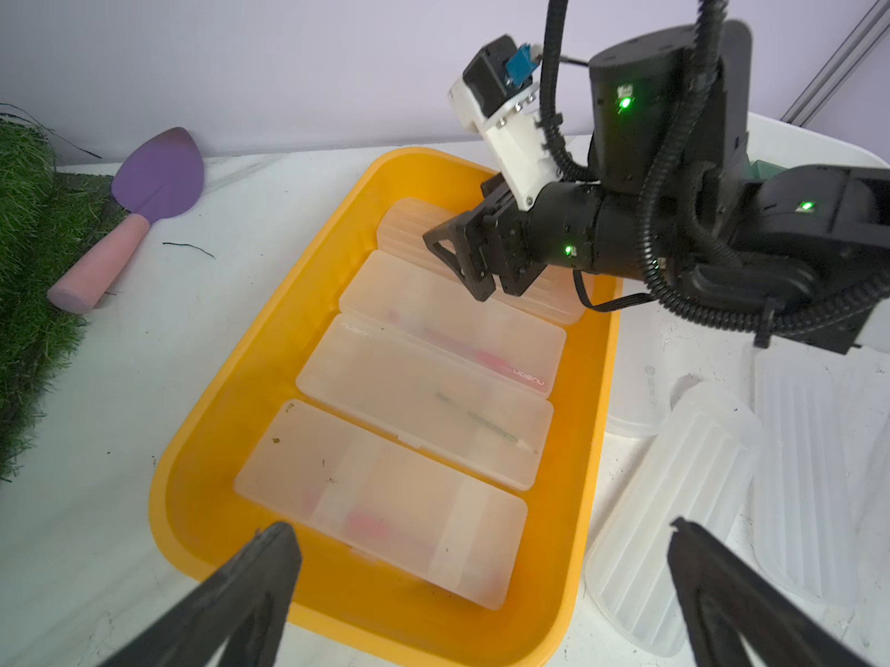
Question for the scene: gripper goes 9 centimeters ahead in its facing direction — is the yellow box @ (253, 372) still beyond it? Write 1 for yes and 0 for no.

1

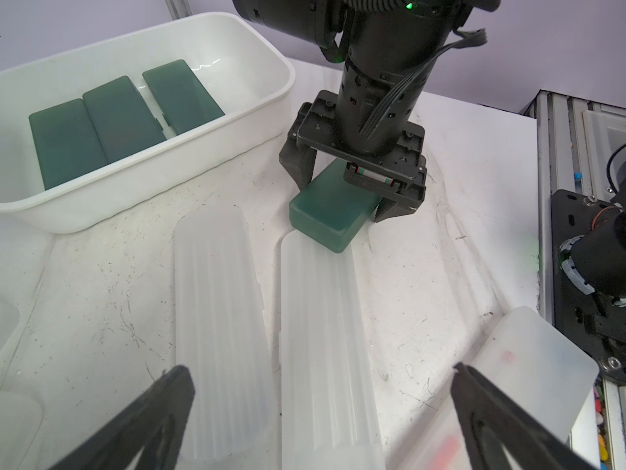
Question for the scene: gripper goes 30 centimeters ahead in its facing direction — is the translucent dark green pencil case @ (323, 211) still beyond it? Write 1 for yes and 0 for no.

0

